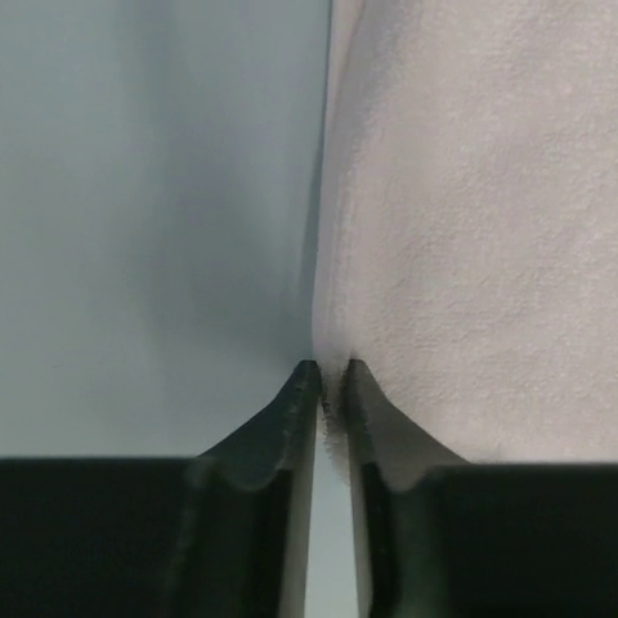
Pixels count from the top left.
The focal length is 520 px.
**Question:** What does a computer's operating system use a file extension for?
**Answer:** To identify the file's type.

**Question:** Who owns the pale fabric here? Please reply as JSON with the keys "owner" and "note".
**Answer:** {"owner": null, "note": "The photo can't show who owns the fabric, so I can't tell."}

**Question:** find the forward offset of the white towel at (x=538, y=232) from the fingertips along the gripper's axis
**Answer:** 2.6cm

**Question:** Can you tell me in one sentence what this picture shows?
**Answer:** A dark two-fingered gripper is at the edge of a pale, fuzzy cloth that lies against a smooth grey-blue surface.

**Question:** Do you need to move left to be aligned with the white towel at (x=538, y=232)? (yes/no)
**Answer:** No

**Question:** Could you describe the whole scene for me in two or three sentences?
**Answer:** The view looks past two dark gripper fingers that come in from the bottom of the picture, with the edge of a pale, soft-textured cloth between their tips. The cloth fills much of the right side, while the left side is a plain, smooth grey-blue surface with a soft shadow on it.

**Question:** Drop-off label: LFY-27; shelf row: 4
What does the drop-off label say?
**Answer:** The drop-off label says LFY-27.

